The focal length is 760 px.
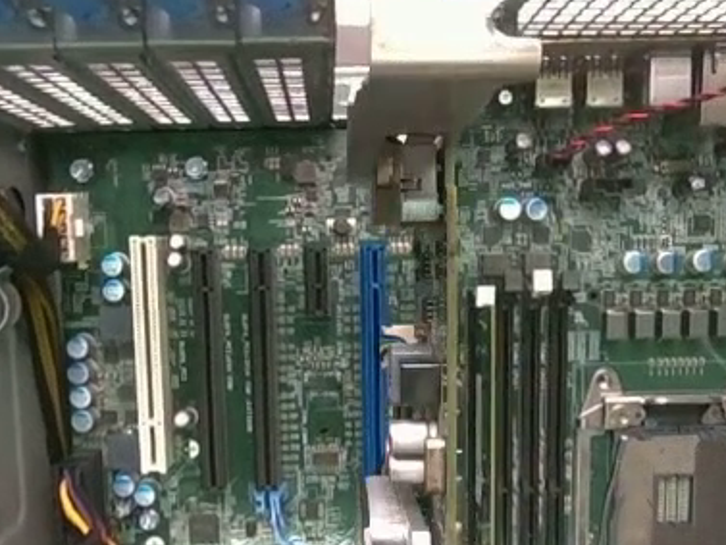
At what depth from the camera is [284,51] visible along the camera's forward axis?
0.18m

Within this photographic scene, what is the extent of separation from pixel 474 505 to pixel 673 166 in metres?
0.15

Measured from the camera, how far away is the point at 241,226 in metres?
0.28

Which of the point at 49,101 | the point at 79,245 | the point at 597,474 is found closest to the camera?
the point at 49,101

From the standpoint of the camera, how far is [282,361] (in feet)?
0.93

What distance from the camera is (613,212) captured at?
0.944 feet

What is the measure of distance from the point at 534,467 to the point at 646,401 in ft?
0.16

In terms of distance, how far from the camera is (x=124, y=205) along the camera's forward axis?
281 millimetres

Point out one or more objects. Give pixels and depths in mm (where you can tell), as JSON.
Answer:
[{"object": "white socket", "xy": [145, 351], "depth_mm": 269}, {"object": "gpu", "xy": [403, 440]}, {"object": "silver processor socket", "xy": [678, 495], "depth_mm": 289}]

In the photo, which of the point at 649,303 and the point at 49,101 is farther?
the point at 649,303

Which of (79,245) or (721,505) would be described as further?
(721,505)

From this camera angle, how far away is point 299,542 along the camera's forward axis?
0.930 feet

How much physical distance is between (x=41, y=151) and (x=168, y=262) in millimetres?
61

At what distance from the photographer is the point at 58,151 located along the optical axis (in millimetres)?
279

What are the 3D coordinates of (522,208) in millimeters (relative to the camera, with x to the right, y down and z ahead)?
(59, -23, 285)

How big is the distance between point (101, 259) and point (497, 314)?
147 millimetres

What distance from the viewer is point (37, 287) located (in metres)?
0.26

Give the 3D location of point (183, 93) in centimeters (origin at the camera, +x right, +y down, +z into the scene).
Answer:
(-5.2, -5.1, 22.4)
